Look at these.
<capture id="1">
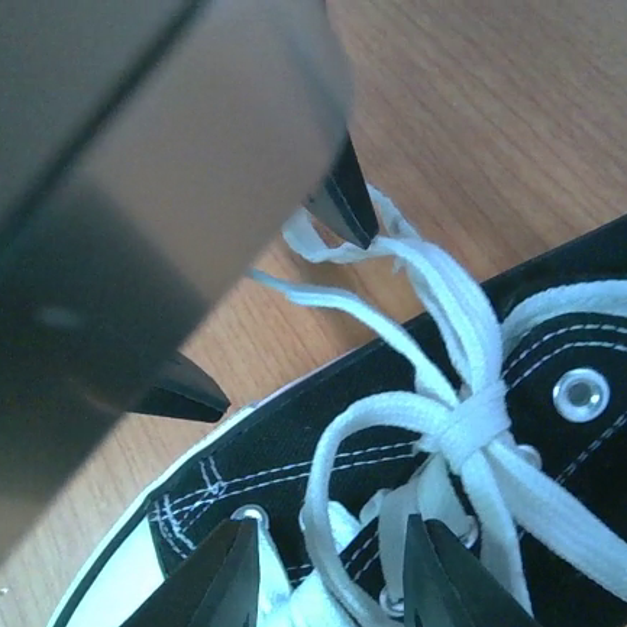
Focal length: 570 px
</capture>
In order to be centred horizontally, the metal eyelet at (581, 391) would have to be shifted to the left.
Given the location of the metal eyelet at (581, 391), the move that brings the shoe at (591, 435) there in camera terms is 0.003 meters left, 0.008 meters up and 0.003 meters back.
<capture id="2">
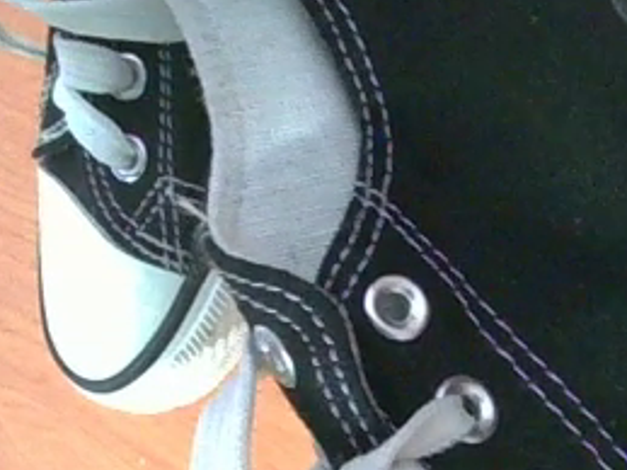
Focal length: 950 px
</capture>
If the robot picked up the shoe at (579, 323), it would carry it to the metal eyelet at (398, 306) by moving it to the left in the frame.
